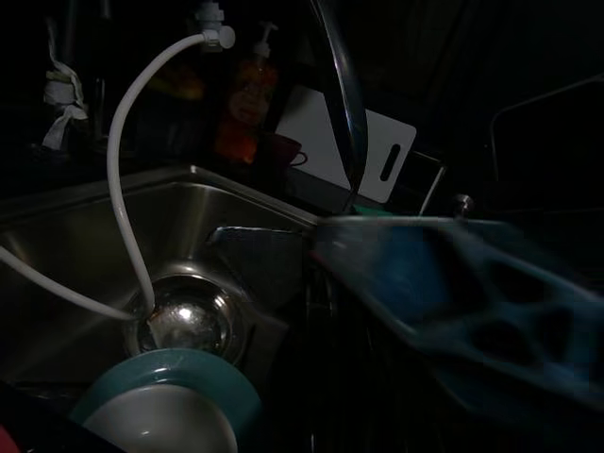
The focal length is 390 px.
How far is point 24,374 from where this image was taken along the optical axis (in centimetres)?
40.5

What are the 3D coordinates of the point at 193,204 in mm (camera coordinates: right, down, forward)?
(-184, -30, 629)

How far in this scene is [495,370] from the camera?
0.216ft

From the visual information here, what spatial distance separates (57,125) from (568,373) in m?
0.503

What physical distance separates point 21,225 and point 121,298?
0.662ft

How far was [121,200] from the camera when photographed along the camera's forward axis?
0.351 meters

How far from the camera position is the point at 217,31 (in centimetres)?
48.3

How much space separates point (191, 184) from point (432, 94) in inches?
20.80

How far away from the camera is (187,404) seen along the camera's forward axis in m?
0.375

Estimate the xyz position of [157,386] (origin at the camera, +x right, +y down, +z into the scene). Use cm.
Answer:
(-14.8, 16.3, 37.9)

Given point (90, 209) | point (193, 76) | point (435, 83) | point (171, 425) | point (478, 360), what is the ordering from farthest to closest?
1. point (435, 83)
2. point (193, 76)
3. point (90, 209)
4. point (171, 425)
5. point (478, 360)

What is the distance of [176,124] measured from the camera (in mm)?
626

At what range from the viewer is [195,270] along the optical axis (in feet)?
2.131

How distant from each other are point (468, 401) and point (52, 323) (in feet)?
1.655

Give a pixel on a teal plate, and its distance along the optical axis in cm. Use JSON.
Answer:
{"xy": [174, 367], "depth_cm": 40.9}

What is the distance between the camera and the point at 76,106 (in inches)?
17.27

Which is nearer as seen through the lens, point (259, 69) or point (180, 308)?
point (180, 308)

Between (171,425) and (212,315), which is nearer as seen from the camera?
(171,425)
